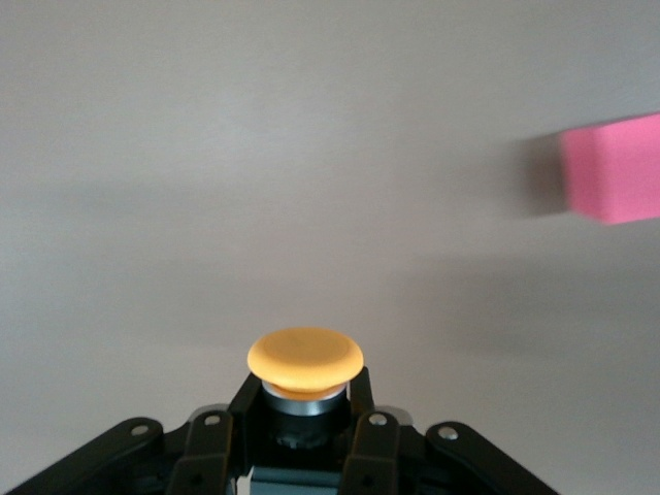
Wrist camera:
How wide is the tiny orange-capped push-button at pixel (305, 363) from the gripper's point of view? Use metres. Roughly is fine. Roughly 0.04 metres.
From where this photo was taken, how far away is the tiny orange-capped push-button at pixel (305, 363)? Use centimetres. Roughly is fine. About 12 centimetres.
